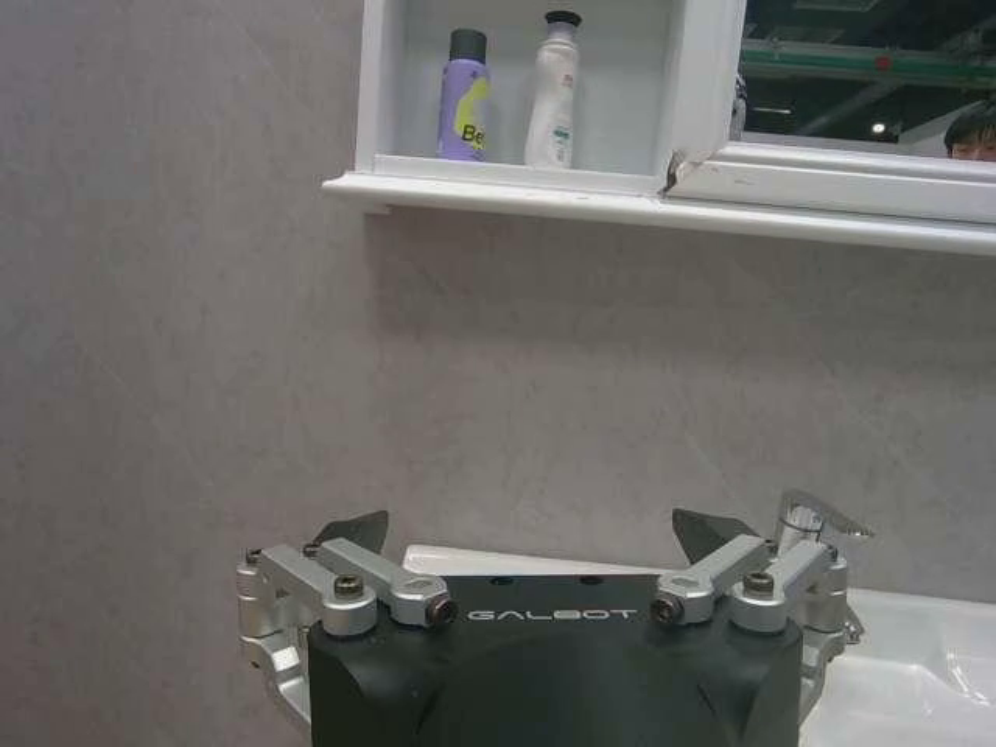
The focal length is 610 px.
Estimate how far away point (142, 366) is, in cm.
69.7
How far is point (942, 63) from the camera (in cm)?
56.4
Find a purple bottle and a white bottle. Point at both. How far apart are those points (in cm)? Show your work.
Purple bottle: at (464, 95), depth ≈ 58.1 cm
White bottle: at (553, 89), depth ≈ 56.9 cm
Difference in the image plane ≈ 8.3 cm
Depth difference = 58.1 - 56.9 = 1.2 cm
Distance = √(difference in the image plane² + depth difference²) = √(8.3² + 1.2²) = 8.4 cm
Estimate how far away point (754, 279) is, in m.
0.645
